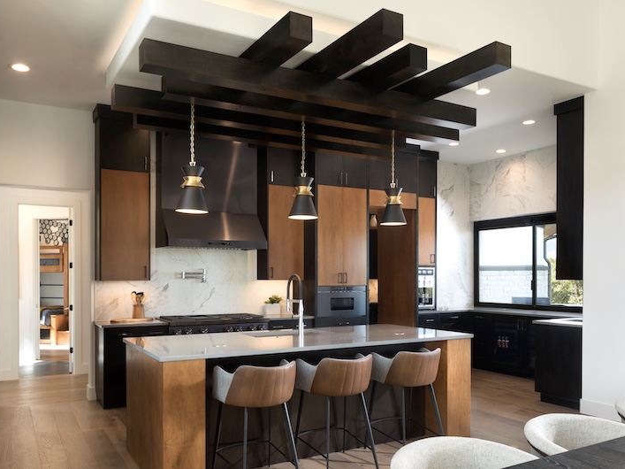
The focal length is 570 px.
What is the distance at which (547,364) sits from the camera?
5.87 m

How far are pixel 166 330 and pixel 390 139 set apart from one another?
2.89 meters

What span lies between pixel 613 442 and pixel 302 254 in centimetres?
499

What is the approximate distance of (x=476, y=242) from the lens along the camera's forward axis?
28.6 feet

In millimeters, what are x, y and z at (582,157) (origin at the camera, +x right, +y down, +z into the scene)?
(2617, -742, 5462)

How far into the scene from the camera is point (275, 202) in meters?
6.57

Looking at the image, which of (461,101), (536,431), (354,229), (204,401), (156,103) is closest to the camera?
(536,431)

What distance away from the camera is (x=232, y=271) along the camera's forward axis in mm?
6717

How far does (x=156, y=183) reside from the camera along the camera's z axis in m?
6.22

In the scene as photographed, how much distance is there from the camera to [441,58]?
4.61m

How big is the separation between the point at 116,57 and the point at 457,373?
11.8 feet

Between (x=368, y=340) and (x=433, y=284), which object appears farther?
(x=433, y=284)

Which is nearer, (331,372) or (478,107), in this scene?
(331,372)

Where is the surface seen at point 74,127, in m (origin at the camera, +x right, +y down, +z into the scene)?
(-2.56, -1.15, 6.24)

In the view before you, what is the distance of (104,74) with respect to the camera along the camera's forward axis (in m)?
5.12

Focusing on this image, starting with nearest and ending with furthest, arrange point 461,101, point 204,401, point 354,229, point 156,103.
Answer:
point 204,401, point 156,103, point 461,101, point 354,229

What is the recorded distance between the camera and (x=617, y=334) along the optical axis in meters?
5.04

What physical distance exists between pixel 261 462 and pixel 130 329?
228cm

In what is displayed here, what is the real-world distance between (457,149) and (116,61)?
15.9ft

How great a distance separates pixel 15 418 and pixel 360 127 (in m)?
4.09

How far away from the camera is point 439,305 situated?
8288 mm

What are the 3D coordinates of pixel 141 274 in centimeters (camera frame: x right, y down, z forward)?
(-181, 43, 612)

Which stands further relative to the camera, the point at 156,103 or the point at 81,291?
the point at 81,291
